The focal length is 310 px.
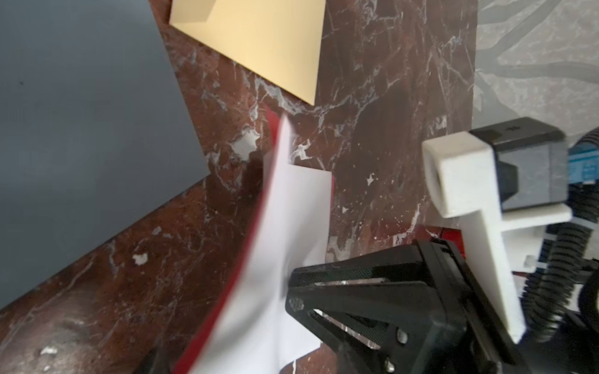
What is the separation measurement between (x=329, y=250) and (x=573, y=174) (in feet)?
0.468

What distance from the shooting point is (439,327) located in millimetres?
154

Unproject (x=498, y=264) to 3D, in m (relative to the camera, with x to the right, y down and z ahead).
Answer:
(0.085, 0.032, 0.148)

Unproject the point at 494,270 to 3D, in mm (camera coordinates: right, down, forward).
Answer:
(85, 35, 151)

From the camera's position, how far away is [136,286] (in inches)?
4.76

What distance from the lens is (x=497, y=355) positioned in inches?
5.81

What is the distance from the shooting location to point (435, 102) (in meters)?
0.434

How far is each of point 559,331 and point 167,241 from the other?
0.197 metres

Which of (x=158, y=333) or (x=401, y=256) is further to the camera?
(x=401, y=256)

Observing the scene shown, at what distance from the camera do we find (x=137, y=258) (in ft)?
0.397

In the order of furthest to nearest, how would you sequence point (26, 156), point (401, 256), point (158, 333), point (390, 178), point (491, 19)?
point (491, 19) > point (390, 178) > point (401, 256) > point (158, 333) > point (26, 156)

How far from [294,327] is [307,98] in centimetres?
14.5

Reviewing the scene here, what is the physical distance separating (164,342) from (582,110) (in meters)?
0.709

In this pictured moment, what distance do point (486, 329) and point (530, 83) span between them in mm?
598

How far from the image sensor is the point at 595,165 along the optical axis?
0.146m

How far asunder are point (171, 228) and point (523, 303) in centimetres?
16.8

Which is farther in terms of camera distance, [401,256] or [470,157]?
[401,256]

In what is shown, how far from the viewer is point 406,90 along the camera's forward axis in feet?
1.154

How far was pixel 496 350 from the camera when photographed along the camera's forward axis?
0.150 metres

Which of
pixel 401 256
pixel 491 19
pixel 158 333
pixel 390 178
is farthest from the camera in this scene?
pixel 491 19

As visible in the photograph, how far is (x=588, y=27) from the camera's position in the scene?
568 millimetres

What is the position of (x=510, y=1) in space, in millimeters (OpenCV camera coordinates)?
(373, -314, 619)

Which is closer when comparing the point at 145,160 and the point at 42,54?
the point at 42,54
